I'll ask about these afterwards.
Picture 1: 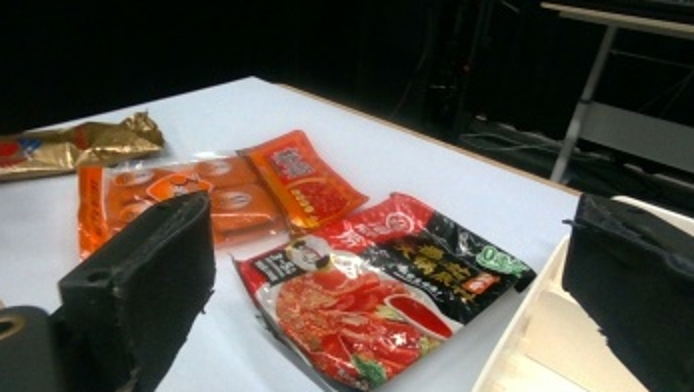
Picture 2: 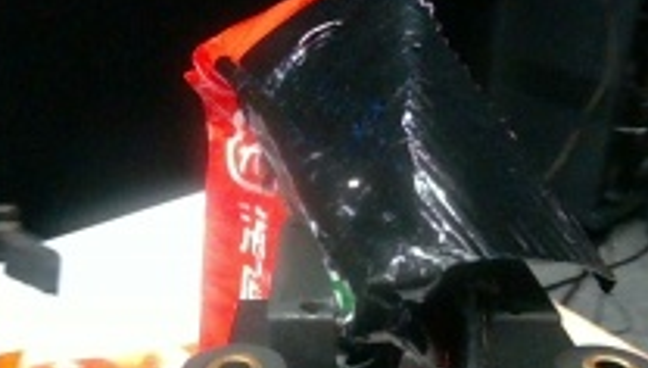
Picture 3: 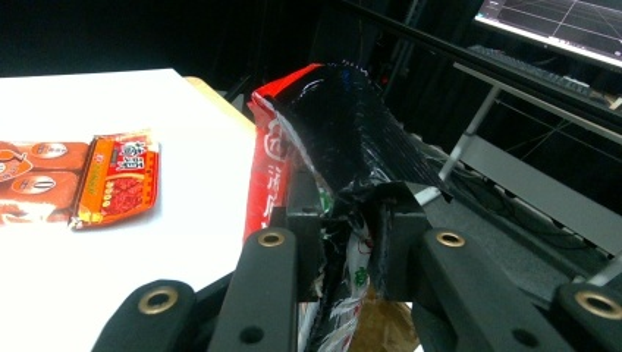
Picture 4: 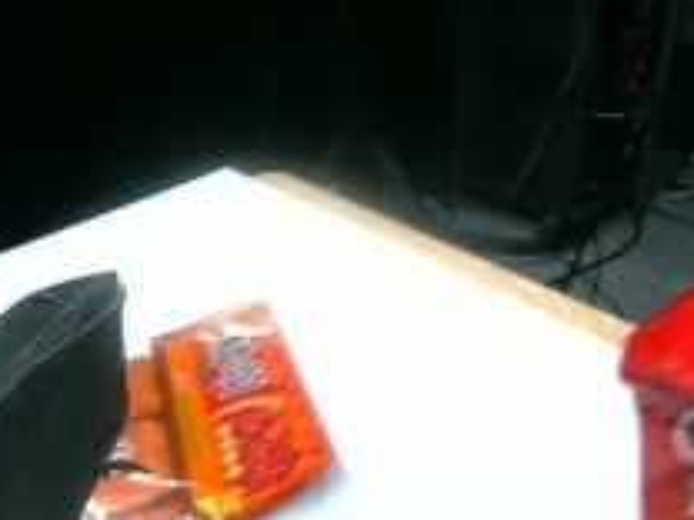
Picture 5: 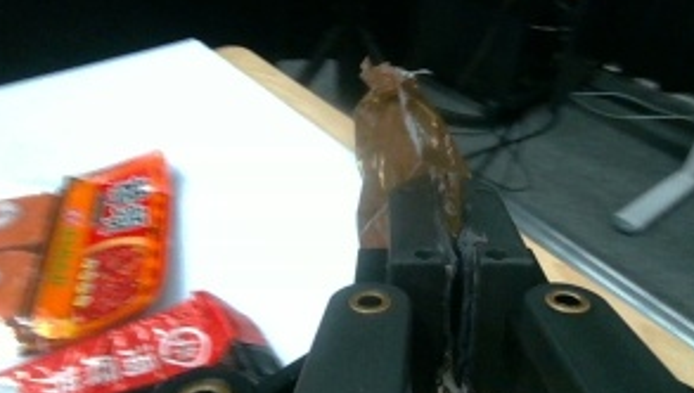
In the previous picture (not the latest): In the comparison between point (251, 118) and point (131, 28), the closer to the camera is point (131, 28).
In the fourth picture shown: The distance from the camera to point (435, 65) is 1626 mm.
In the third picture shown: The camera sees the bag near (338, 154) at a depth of 89 mm.
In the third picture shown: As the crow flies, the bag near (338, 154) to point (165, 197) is 389 mm.
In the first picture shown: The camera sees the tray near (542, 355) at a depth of 301 mm.
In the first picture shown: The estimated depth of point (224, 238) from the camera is 385 mm.
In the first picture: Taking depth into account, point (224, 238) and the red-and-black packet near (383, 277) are 146 mm apart.
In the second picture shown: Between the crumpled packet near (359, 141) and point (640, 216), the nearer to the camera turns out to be the crumpled packet near (359, 141).
